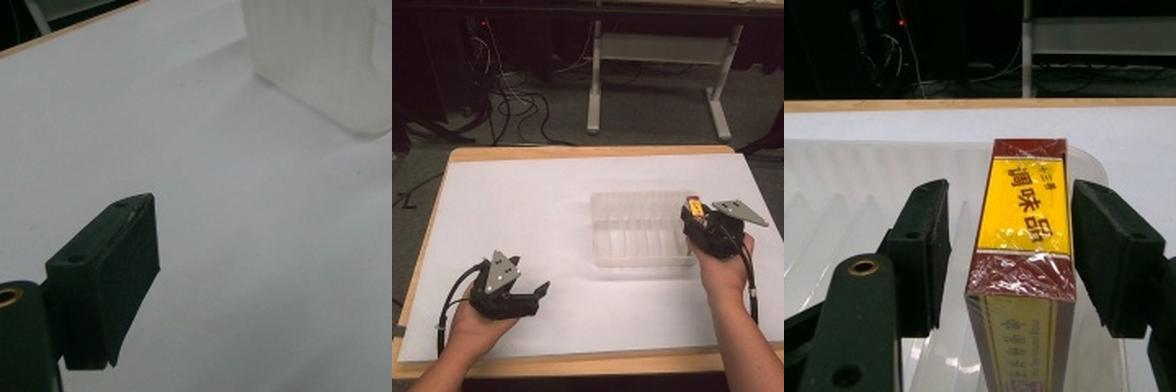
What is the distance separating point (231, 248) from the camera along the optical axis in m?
0.191

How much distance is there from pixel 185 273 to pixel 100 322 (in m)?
0.117

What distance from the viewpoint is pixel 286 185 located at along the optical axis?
21.1cm

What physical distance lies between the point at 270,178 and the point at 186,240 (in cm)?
6.4

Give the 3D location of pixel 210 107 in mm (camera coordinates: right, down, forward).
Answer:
(11, -68, 272)

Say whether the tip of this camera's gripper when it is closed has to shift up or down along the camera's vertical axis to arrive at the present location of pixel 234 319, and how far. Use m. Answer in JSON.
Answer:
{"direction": "down", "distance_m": 0.051}

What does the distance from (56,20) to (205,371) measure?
5.705 ft

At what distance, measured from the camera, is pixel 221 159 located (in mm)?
235

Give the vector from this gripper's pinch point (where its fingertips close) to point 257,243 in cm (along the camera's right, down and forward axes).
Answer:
(0.6, 1.9, 7.9)

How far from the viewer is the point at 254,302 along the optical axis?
6.67 inches

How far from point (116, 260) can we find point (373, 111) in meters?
0.186

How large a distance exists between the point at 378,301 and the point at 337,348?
3.1 centimetres

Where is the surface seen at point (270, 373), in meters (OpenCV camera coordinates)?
(0.032, 0.076, 0.148)

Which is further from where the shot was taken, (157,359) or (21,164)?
(21,164)

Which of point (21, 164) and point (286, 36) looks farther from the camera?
point (21, 164)

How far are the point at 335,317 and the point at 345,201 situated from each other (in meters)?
0.069

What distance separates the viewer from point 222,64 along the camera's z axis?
308 millimetres

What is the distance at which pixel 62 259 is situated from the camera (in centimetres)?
7.3

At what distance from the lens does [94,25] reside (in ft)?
1.300

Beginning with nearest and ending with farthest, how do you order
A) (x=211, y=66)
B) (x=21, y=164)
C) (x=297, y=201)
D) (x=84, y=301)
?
(x=84, y=301) → (x=297, y=201) → (x=21, y=164) → (x=211, y=66)

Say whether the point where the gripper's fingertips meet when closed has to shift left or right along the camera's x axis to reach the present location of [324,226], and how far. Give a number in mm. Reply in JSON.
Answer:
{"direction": "right", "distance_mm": 44}

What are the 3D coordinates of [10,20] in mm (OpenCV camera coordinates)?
(-750, -722, 1581)

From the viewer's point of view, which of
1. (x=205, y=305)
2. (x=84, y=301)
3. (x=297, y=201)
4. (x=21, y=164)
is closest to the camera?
(x=84, y=301)

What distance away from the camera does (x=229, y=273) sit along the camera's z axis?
182 mm

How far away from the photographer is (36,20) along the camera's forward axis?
147.5cm

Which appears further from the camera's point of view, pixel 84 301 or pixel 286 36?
pixel 286 36

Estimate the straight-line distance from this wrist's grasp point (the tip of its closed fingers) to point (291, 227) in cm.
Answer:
8.5
